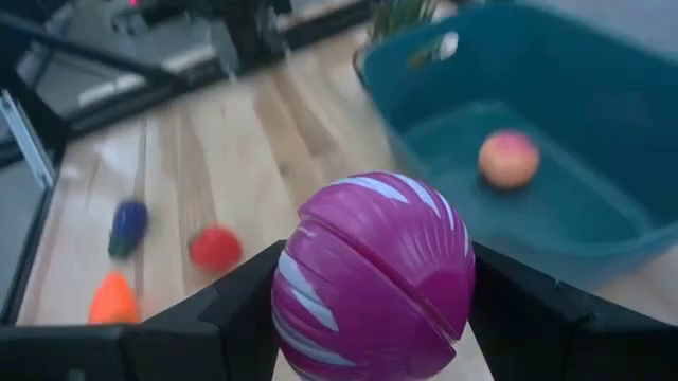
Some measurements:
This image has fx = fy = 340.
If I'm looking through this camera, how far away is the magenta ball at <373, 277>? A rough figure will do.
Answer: 7 centimetres
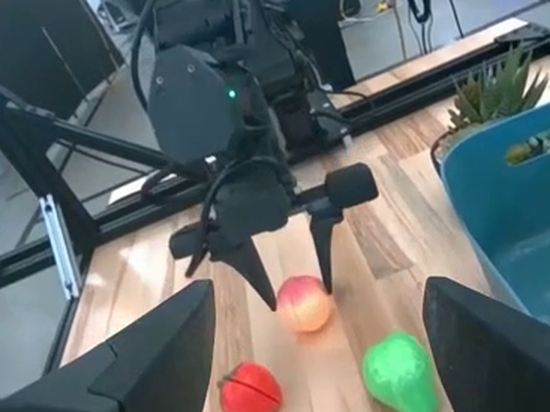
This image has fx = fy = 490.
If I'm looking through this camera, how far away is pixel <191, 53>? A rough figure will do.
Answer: 31 centimetres
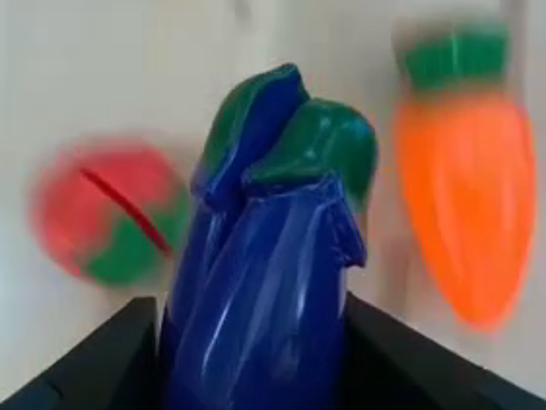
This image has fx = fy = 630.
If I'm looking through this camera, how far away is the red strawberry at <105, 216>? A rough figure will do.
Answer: 17 centimetres
